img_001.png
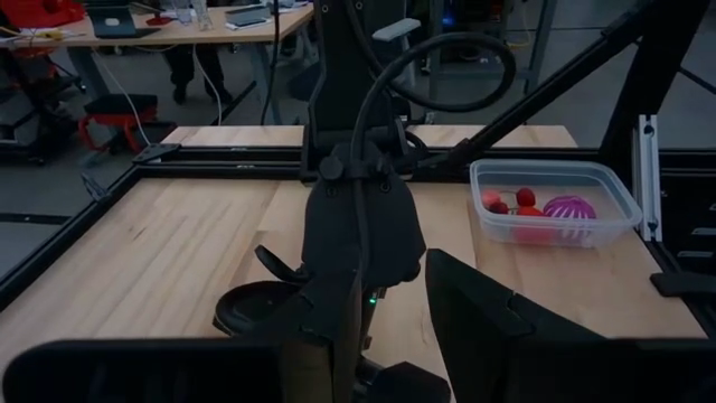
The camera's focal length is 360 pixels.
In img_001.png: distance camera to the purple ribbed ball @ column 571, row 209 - 41 centimetres
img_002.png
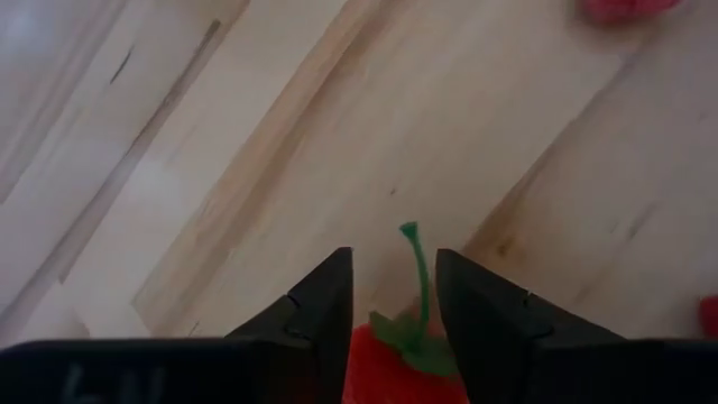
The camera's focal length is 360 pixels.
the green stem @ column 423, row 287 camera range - 12 centimetres
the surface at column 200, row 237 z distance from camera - 16 centimetres
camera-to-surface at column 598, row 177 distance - 11 centimetres
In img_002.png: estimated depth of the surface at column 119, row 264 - 17 centimetres
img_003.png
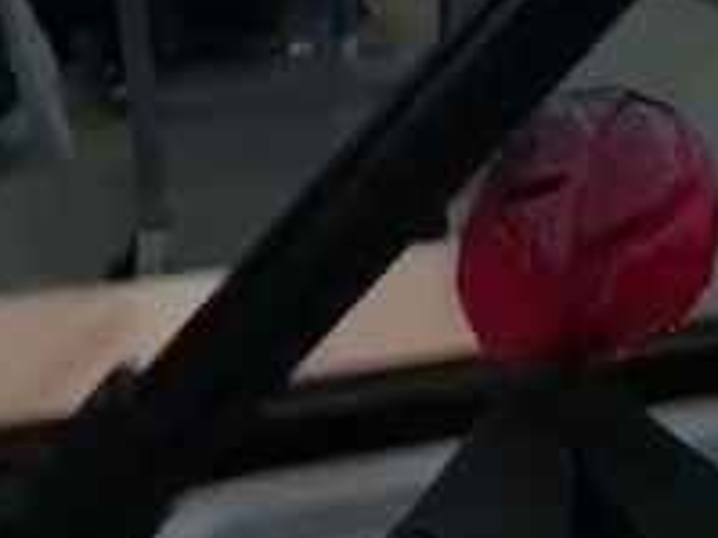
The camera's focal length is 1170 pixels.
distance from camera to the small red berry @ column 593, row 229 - 10 centimetres
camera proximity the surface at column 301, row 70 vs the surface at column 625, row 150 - the surface at column 625, row 150
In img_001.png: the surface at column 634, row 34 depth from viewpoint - 39 centimetres
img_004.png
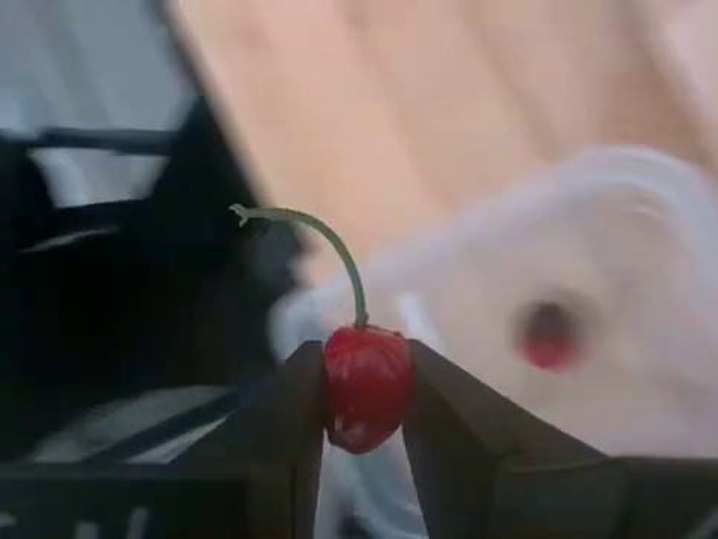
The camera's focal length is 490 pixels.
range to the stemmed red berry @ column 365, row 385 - 9 centimetres
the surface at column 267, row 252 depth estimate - 29 centimetres
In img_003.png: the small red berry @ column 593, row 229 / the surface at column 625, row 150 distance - 1 centimetre
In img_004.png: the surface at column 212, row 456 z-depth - 6 centimetres
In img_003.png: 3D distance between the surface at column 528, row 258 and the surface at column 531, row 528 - 3 centimetres
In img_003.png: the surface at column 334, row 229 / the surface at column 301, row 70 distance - 226 centimetres
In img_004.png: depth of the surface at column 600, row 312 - 18 centimetres
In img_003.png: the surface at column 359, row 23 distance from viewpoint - 278 centimetres
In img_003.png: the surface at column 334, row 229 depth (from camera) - 26 centimetres
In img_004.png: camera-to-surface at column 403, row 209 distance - 23 centimetres
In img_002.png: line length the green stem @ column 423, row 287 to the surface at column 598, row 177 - 6 centimetres
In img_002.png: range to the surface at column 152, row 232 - 17 centimetres
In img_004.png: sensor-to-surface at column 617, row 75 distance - 16 centimetres
